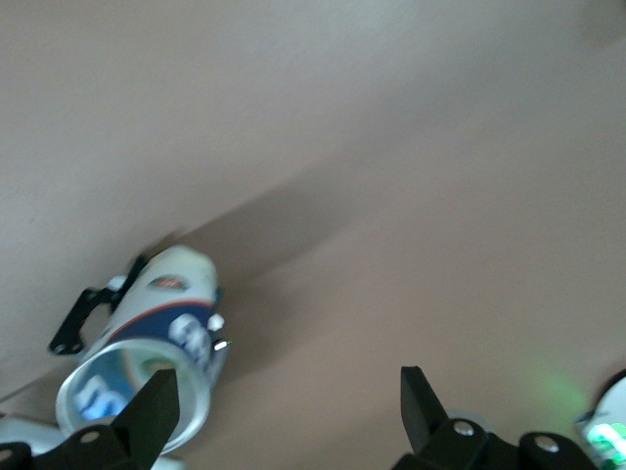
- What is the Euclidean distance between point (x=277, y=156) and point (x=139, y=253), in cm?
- Roughly 17.3 cm.
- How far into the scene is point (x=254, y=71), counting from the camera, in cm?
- Roughly 35.2 cm.
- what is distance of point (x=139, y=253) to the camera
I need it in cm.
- Roughly 38.7 cm.
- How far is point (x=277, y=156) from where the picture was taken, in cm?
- Roughly 38.1 cm.
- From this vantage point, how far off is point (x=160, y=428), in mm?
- Roughly 131 mm.
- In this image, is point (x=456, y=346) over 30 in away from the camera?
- No.
